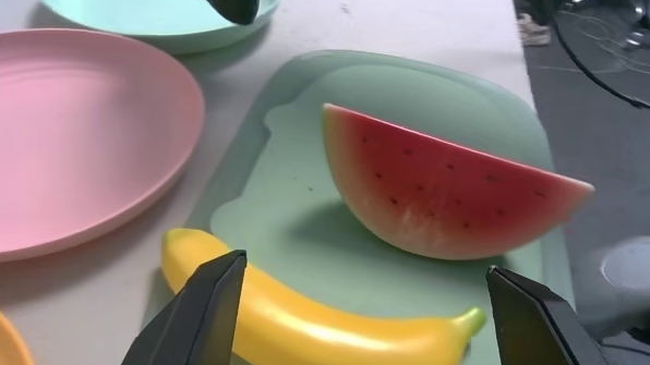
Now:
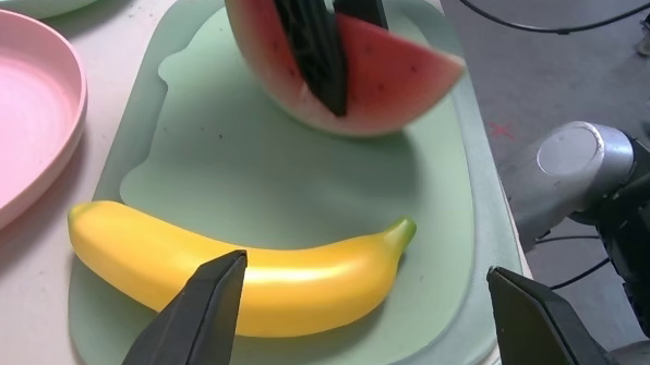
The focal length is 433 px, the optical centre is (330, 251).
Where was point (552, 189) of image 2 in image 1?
[614, 299]
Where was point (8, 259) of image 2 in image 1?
[99, 263]
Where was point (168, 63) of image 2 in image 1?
[274, 113]
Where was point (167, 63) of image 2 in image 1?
[273, 113]
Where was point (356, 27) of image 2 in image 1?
moved
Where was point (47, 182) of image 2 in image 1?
[152, 202]
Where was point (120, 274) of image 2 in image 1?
hidden
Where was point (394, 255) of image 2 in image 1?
[459, 342]
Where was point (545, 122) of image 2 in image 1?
[608, 225]
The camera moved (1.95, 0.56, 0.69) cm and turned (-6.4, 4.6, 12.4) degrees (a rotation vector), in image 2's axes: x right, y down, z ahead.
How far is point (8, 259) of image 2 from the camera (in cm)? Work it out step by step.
In image 1: (99, 263)
Lens distortion: small
Without the rotation = (99, 263) rotated by (6.4, -4.6, -12.4) degrees = (57, 270)
Shift in x = 57 − 8 = 49 px
Pixels from centre = 57 − 330 = -273 px
Depth = (focal length × move right − pixels from centre × move ahead) / shift = (433 × 1.95 − (-273) × 0.69) / 49 = (844.35 − (-188.37)) / 49 = 1032.72 / 49 = 21.1 cm
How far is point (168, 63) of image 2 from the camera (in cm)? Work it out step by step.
In image 1: (274, 113)
Lens distortion: small
Without the rotation = (274, 113) rotated by (6.4, -4.6, -12.4) degrees = (200, 75)
Shift in x = 200 − 168 = 32 px
Pixels from centre = 200 − 330 = -130 px
Depth = (focal length × move right − pixels from centre × move ahead) / shift = (433 × 1.95 − (-130) × 0.69) / 32 = (844.35 − (-89.7)) / 32 = 934.05 / 32 = 29.2 cm
